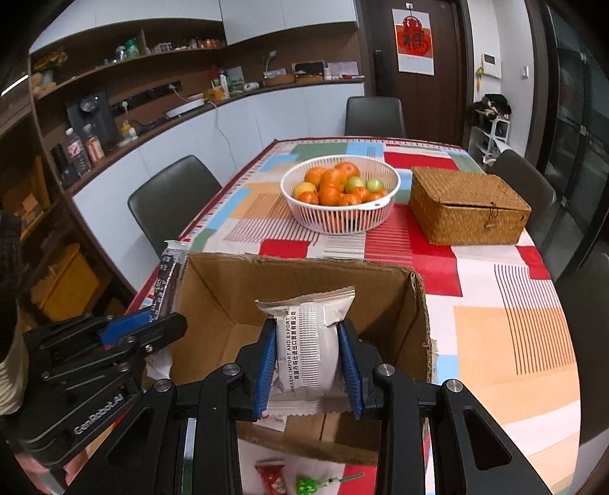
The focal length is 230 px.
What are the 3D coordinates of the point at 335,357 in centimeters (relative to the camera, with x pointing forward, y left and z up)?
(9.4, -1.2, -4.0)

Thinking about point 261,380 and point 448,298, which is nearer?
point 261,380

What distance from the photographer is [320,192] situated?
0.44m

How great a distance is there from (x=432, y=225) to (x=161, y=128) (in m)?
1.21

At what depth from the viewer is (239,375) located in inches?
2.72

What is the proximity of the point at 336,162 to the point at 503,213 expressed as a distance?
423mm

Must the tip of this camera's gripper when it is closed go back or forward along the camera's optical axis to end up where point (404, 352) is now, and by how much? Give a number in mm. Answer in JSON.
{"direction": "forward", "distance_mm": 59}

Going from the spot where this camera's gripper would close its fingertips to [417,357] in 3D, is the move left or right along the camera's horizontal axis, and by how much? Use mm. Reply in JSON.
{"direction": "right", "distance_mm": 78}

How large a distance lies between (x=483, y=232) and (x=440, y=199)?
128 millimetres

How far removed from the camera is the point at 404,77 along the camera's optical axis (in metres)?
1.47

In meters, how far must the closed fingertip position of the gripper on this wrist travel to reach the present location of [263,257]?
0.10

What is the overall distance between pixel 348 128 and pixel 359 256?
1258 mm

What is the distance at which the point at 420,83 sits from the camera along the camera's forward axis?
4.789ft

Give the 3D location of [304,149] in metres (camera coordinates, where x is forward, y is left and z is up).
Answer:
(0.851, 0.013, 0.443)

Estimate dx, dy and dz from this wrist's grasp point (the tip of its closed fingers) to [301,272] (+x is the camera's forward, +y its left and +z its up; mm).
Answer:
(76, 7, 28)

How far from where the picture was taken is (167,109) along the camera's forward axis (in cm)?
118.6

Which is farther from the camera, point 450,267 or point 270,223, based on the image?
point 270,223

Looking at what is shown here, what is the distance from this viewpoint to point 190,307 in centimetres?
23.8

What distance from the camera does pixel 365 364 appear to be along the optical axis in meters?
0.08

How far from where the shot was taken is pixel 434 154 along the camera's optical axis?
71.8cm

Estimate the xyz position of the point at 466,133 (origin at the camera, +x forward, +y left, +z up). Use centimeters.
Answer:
(152.3, -143.8, 116.7)

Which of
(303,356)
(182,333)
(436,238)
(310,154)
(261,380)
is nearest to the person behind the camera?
(261,380)

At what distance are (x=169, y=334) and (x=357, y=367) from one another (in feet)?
0.39

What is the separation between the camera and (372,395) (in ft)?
0.21

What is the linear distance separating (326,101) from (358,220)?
153.7 centimetres

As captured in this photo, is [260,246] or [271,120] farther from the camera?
[271,120]

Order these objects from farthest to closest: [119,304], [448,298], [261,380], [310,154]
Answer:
[119,304] → [310,154] → [448,298] → [261,380]
